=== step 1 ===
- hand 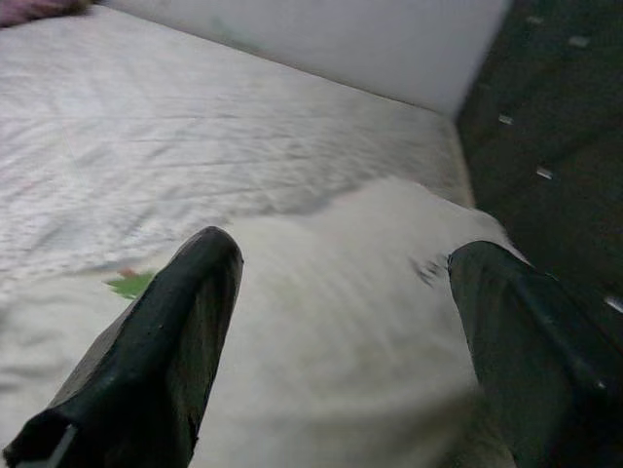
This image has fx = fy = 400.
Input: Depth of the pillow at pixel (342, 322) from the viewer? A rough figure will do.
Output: 32cm.
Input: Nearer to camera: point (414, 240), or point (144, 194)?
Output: Point (414, 240).
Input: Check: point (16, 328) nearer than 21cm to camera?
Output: No.
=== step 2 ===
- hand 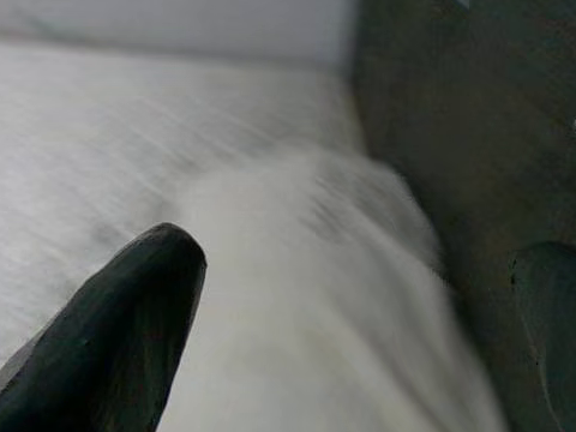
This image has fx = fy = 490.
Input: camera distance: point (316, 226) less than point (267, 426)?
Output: No.
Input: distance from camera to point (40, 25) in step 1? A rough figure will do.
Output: 106cm.
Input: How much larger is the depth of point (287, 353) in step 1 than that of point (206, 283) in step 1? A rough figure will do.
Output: 22cm.
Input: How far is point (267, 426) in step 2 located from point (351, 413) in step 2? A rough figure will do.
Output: 5cm.
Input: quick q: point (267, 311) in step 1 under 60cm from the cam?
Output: Yes.
